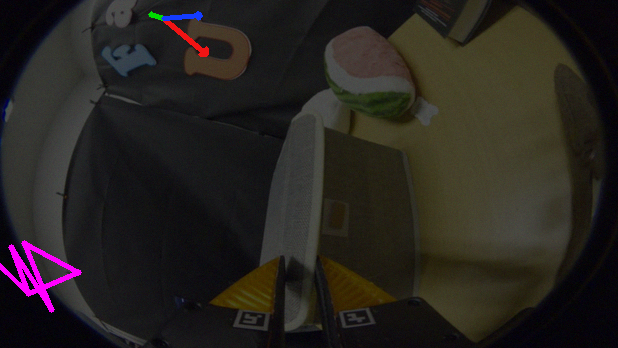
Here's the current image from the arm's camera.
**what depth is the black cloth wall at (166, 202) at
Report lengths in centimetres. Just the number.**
88.7

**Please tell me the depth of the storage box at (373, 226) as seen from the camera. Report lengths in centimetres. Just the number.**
21.1

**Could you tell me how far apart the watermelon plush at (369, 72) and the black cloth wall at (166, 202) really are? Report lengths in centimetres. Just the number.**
111.8

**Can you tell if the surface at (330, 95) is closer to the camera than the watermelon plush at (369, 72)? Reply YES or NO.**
NO.

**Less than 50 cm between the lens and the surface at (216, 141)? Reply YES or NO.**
NO.

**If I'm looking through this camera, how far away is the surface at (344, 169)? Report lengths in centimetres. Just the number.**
22.3

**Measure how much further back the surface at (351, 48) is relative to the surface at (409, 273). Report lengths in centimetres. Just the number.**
9.7

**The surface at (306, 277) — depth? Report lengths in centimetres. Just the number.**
12.5

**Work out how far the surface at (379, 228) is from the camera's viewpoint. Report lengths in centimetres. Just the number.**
21.5

